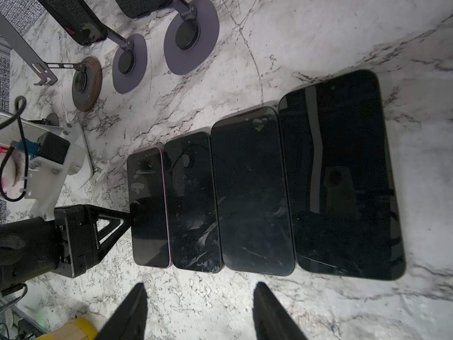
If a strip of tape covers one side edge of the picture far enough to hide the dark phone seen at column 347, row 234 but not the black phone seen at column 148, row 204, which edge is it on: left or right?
right
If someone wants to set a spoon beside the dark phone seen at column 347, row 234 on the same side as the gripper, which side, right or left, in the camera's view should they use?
left
